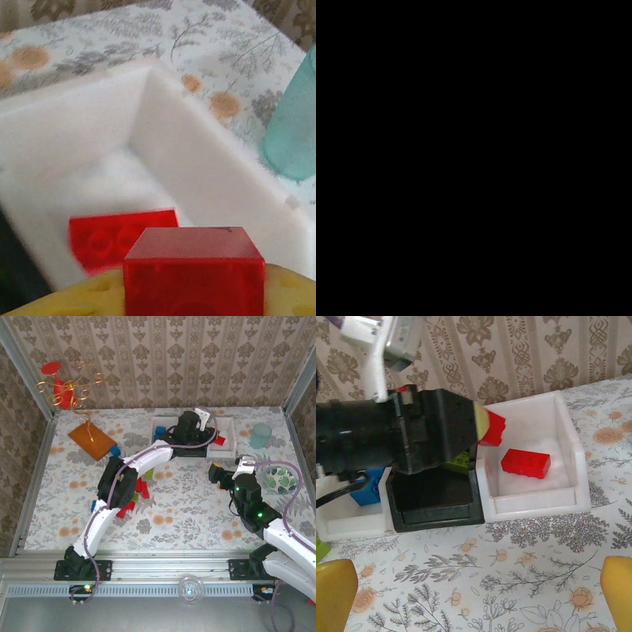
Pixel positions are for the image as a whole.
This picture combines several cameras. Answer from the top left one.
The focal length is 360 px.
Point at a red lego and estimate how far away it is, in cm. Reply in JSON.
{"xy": [194, 278], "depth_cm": 7.6}
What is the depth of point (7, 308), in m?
0.18
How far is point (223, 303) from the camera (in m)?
0.07
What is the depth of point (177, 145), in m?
0.23
